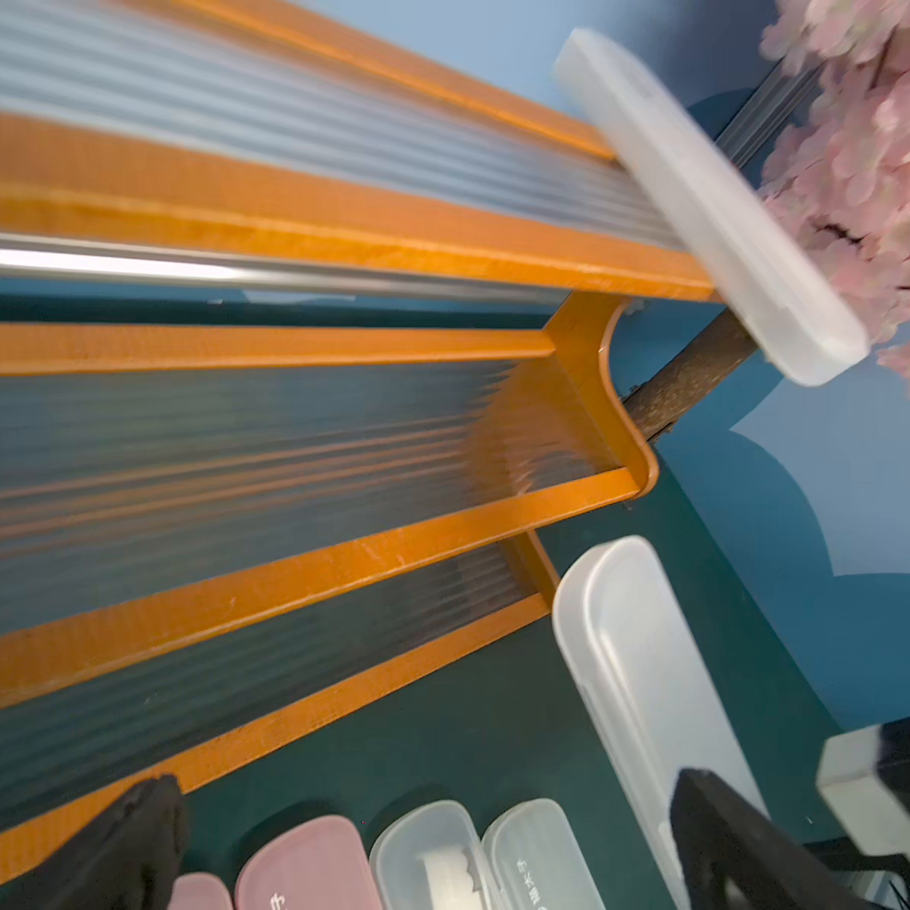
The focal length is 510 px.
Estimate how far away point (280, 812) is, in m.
0.309
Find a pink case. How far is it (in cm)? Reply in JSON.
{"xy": [309, 870], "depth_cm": 29.1}
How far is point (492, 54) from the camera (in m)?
0.398
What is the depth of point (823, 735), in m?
0.595
